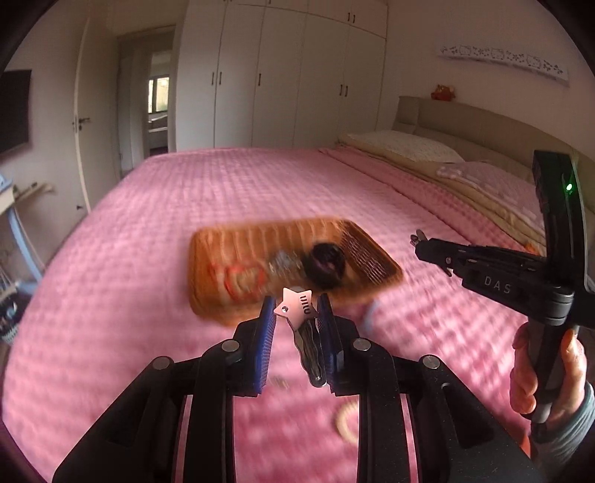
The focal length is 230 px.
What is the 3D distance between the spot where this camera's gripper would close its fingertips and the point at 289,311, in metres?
0.014

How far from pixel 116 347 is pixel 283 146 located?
7.286ft

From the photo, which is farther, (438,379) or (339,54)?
(339,54)

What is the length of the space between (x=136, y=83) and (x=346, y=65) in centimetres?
317.0

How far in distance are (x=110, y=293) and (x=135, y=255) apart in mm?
107

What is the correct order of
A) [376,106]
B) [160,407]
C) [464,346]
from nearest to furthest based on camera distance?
[160,407], [464,346], [376,106]

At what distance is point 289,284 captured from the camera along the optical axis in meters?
0.338

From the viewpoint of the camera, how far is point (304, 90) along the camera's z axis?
6.074 ft

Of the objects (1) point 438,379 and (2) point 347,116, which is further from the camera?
(2) point 347,116

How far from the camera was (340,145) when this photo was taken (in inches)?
62.52

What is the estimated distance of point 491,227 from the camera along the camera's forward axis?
2.029ft

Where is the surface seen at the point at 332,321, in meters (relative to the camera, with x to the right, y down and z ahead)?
(0.015, 0.032, 0.092)

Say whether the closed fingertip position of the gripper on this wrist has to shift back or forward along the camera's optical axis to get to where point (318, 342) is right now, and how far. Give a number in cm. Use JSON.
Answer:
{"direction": "back", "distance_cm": 2.1}

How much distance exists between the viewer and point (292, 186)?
0.753 m

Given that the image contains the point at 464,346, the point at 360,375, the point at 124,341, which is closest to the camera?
the point at 360,375

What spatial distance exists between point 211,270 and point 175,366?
0.284 metres

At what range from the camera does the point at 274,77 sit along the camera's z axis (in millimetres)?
1684

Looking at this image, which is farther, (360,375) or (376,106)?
(376,106)

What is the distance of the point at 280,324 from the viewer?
11.38 inches

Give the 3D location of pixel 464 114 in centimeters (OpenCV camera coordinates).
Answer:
(118.7, -93.5, 109.3)

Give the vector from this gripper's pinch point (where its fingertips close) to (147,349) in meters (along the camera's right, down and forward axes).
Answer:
(-0.185, 0.093, 0.087)

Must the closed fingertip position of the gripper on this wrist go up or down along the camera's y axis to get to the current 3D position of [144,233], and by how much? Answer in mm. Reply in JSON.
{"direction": "up", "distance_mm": 62}

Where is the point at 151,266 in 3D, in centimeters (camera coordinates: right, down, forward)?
(-25.6, 3.6, 34.4)

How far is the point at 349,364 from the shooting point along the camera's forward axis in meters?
0.073

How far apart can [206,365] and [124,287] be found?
0.338m

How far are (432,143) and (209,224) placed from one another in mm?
1303

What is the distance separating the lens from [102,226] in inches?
16.93
